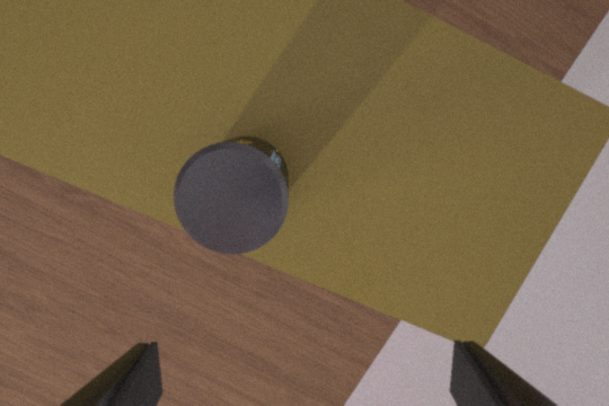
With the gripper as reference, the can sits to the left.
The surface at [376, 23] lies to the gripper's right.
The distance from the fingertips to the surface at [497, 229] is 32.2cm.
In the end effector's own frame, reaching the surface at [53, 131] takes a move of 22.0cm to the left, 5.3cm up and 24.8cm forward.
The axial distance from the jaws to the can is 14.3cm.
